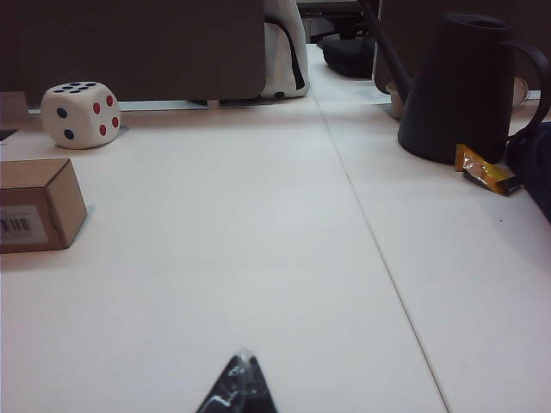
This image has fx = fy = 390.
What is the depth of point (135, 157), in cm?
55.6
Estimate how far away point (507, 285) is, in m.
0.323
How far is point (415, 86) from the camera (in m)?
0.544
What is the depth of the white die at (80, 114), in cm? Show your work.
Real size ~ 10.2 cm
Edges: (80, 82), (80, 148)
Size in pixels = 148 - 82 = 66 px
Depth = focal length * real size / size in pixels = 390 * 10.2 / 66 = 60.3 cm
